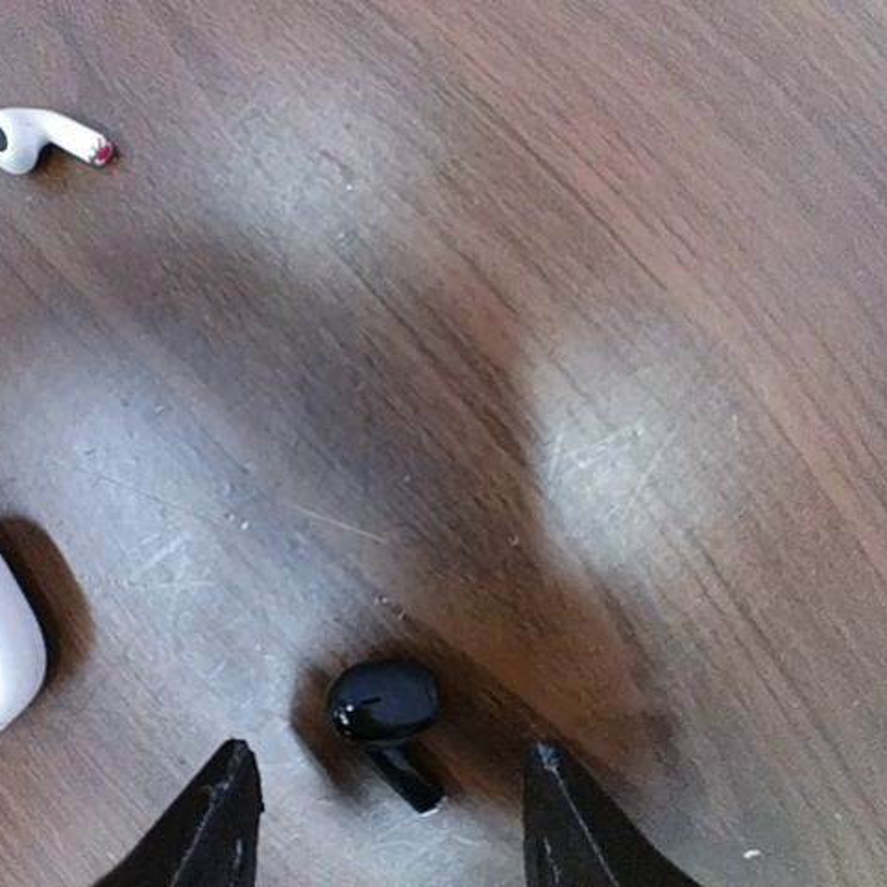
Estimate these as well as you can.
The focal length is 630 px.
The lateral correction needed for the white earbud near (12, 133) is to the left.
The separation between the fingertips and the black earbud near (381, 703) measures 1.3cm.
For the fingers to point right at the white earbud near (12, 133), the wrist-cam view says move up.
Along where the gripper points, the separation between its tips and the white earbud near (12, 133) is 5.7cm.
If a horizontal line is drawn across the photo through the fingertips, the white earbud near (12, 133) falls above it.
